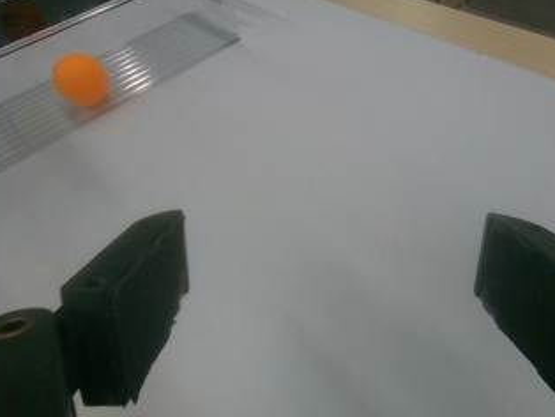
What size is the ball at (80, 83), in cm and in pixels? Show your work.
Actual span: about 4.1 cm
Endpoints: (80, 53), (80, 106)
Apparent span = 106 - 53 = 53 px
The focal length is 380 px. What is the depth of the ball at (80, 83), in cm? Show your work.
Depth = focal length * actual span / apparent span = 380 * 4.1 / 53 = 29.4 cm
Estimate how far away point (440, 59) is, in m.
0.32
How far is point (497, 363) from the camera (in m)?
0.17
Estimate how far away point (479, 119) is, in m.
0.27
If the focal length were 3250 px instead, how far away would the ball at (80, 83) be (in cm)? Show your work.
Depth = focal length * actual span / apparent span = 3250 * 4.1 / 53 = 251.4 cm
